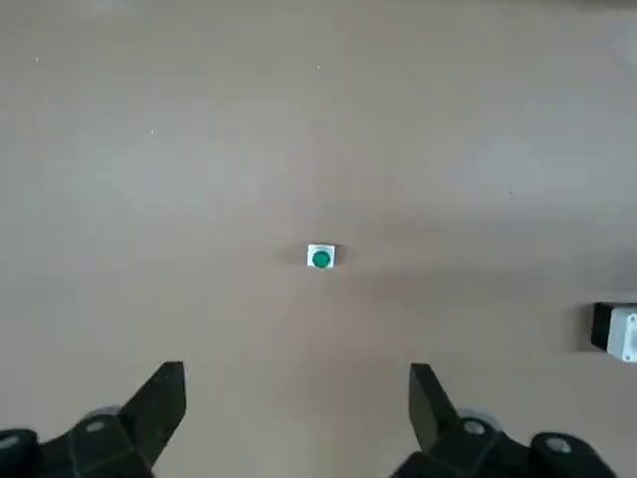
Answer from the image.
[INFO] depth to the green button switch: 51.8 centimetres
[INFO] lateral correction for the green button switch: 0.4 centimetres to the right
